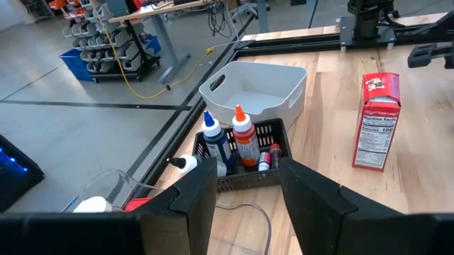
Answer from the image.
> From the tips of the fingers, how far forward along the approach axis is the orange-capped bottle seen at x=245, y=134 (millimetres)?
Around 229 mm.
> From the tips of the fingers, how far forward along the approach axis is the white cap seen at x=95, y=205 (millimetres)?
Around 125 mm.
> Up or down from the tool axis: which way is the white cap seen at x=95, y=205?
Down.
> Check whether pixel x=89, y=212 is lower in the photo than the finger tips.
Yes.
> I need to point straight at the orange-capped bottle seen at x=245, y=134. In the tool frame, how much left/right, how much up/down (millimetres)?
14 mm right / 72 mm down.
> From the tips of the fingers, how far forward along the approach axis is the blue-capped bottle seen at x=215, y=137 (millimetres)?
Around 236 mm.
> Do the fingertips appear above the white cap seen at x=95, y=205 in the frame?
Yes.
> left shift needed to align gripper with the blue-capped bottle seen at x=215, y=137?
Yes.
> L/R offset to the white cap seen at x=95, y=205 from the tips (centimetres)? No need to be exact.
17 cm left.
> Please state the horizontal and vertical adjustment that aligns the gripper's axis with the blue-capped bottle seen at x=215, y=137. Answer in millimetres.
32 mm left / 78 mm down.
